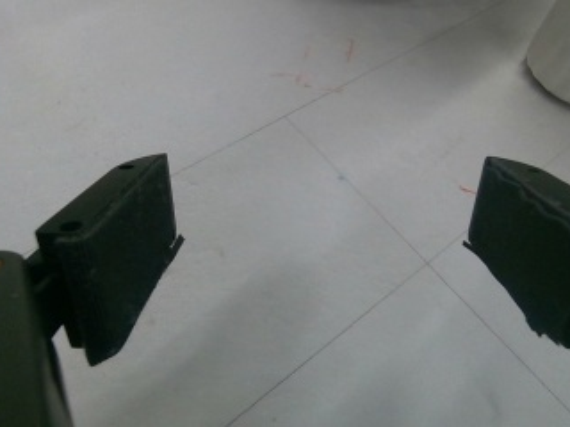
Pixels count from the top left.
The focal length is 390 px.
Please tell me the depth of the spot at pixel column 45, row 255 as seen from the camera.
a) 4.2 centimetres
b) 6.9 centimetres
b)
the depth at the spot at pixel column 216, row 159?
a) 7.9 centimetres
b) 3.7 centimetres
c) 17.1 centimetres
c)
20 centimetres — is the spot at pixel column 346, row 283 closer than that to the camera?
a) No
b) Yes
b)
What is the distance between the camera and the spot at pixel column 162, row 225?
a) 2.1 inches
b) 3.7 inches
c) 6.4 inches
b)
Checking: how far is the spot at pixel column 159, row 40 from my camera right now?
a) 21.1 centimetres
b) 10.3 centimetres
a)
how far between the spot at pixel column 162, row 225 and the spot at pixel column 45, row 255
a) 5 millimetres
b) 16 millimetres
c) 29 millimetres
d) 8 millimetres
c)
